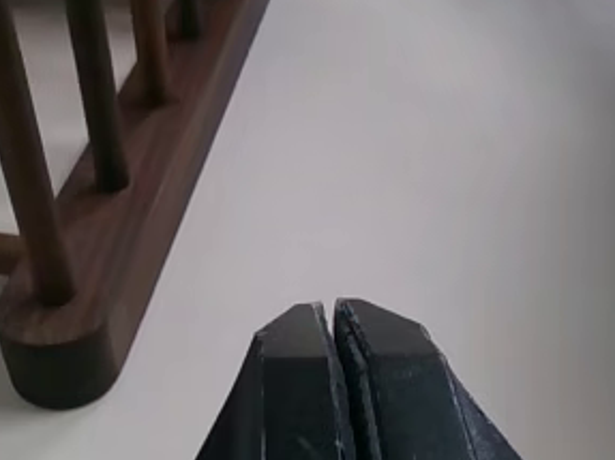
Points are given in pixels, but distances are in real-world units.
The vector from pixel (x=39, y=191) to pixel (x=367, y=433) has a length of 105 millimeters.
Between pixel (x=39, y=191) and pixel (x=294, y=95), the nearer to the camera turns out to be pixel (x=39, y=191).
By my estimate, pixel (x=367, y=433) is 70 millimeters from the camera.
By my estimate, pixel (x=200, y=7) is 267 millimeters from the camera.
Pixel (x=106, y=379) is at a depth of 178 millimeters.
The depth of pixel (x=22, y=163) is 151 millimeters.
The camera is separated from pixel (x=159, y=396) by 182 millimeters.
